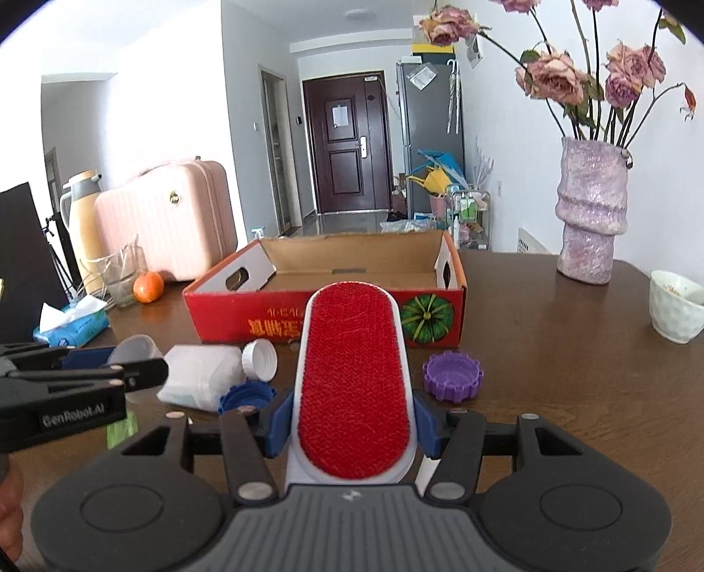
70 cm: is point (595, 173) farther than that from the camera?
no

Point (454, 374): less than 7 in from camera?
no

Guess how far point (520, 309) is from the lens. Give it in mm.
399 mm

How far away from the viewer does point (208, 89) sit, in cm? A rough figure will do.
213 cm

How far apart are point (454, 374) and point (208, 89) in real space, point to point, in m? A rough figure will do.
3.06 m

